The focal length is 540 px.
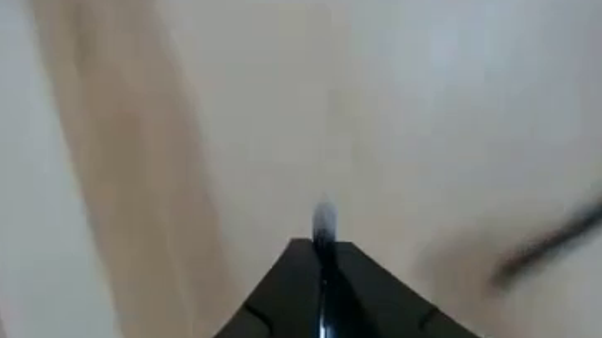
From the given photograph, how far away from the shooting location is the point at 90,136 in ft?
0.510

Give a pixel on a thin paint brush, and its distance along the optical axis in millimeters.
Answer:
[320,222], 154 millimeters

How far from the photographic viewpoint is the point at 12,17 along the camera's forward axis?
6.13 inches

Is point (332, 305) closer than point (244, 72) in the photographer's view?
Yes

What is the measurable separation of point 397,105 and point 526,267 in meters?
0.058

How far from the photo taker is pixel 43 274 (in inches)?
6.14

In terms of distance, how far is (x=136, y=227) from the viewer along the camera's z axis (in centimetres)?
15.6

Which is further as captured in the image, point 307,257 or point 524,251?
point 524,251

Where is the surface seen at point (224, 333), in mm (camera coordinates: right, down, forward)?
(-10, 21, 68)

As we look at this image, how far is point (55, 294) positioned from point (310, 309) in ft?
0.365

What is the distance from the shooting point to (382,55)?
15.4cm

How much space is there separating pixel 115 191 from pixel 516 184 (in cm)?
11.4

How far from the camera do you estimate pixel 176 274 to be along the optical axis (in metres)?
0.155

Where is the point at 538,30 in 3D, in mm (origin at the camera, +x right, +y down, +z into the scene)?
(65, -38, 153)

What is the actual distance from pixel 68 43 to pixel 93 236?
57 millimetres

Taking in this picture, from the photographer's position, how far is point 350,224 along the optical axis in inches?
6.08

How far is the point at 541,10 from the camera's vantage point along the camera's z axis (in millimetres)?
153
